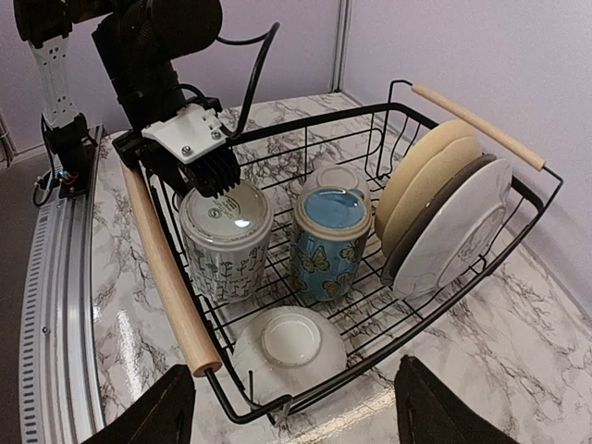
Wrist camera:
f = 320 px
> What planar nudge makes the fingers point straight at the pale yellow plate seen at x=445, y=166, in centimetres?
16.6 centimetres right, 0.0 centimetres up
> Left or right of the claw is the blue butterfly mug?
right
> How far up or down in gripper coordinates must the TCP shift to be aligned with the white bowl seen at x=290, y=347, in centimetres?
13.3 centimetres down
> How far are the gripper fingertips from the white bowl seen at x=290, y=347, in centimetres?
18.5 centimetres
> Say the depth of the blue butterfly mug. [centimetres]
31.2 centimetres
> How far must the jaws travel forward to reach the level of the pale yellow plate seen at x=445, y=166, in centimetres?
24.2 centimetres
